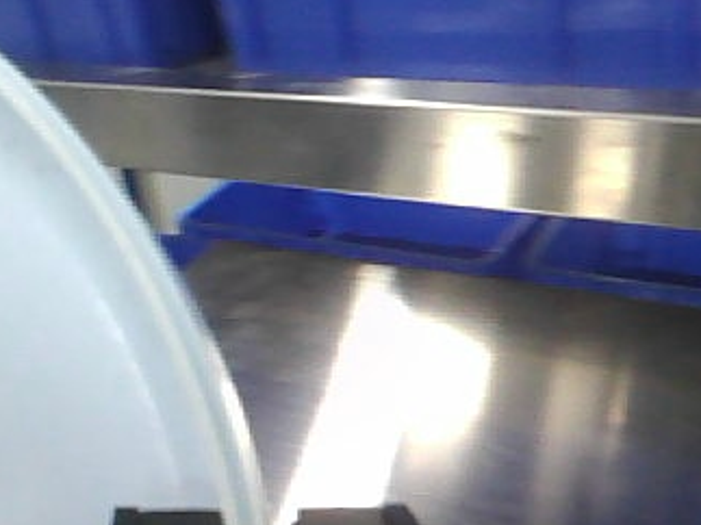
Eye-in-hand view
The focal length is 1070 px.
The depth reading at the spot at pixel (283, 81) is 67 cm.
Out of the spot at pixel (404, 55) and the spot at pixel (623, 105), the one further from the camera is the spot at pixel (404, 55).
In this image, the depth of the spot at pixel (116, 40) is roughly 69 cm.
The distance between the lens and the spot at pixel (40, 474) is 16 cm.
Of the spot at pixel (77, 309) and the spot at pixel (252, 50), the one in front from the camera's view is the spot at pixel (77, 309).
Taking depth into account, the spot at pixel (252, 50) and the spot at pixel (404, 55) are 11 cm apart.
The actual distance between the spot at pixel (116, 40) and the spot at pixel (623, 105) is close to 32 cm.
